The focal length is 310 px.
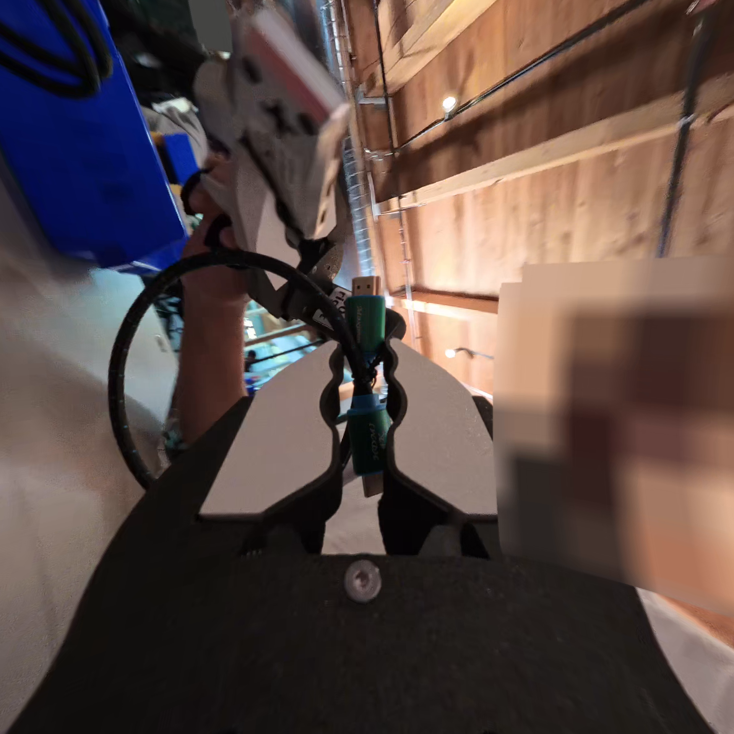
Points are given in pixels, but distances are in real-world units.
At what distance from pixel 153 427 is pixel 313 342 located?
13.774ft

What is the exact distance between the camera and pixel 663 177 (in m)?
1.900

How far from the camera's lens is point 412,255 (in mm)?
4363

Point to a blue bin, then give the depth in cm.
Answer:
(79, 159), 25.0 cm

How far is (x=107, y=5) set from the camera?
0.122 m

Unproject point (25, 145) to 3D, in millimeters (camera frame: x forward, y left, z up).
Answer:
(239, 266, 172)

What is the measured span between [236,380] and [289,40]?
0.963ft

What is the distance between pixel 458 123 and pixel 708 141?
2025 millimetres

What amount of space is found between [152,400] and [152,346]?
0.447ft

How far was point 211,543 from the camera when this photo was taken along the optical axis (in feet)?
0.189

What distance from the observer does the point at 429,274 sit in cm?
418.2

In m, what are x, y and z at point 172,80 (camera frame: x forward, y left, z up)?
(0.134, 0.085, 0.125)

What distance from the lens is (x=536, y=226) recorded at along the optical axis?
2.693 m

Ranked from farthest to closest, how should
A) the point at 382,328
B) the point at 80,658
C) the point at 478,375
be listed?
the point at 478,375 > the point at 382,328 > the point at 80,658

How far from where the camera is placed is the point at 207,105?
128 mm

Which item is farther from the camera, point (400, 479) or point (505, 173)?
point (505, 173)

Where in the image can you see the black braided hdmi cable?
[119, 373]

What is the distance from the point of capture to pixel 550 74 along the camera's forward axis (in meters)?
2.247
